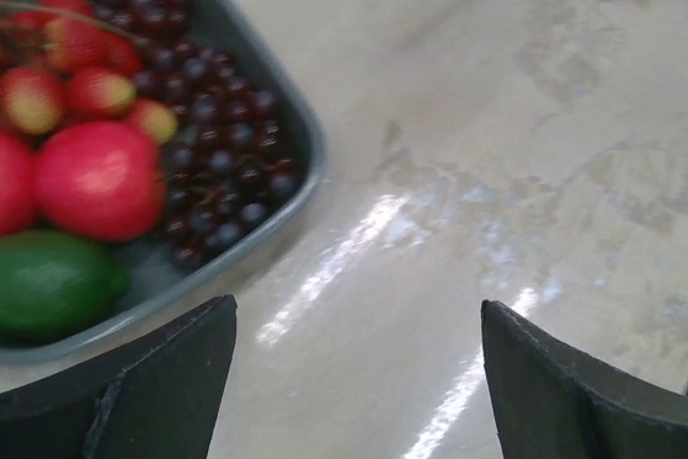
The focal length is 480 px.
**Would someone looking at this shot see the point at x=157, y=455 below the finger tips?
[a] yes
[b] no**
a

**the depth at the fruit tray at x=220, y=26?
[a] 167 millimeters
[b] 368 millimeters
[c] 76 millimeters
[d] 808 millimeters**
b

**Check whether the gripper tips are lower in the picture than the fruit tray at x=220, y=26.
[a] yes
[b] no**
a

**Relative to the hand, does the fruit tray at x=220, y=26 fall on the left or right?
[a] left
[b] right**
a

